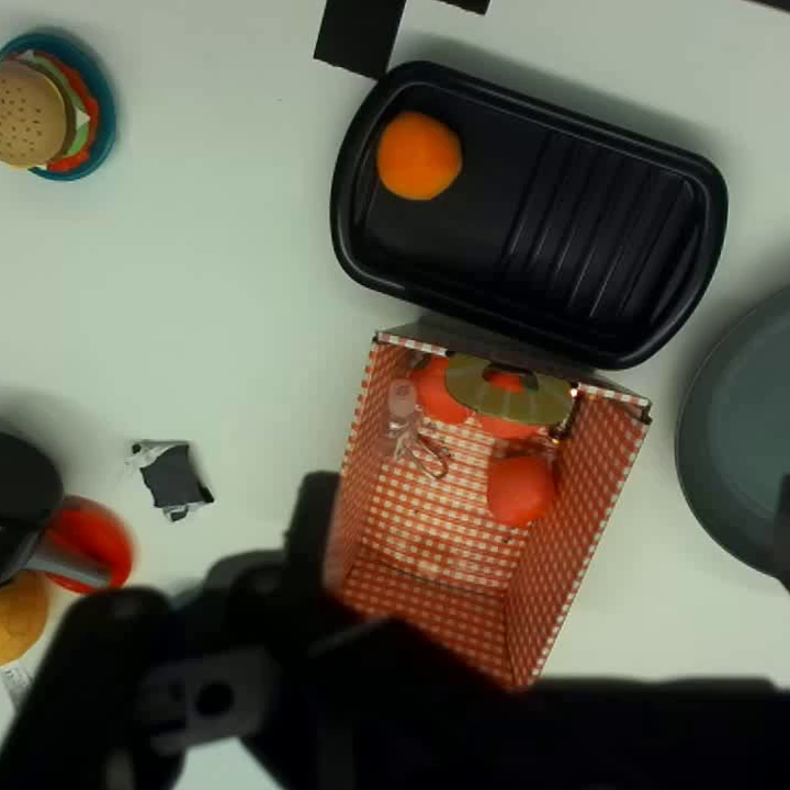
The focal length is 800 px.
The object referred to as the dark tray seen at 559,250 is roughly 25.8 centimetres long.
For the dark tray seen at 559,250, the width is 15.2 centimetres.
Along the camera's viewing axis, the dark tray seen at 559,250 is 55.7 centimetres out.
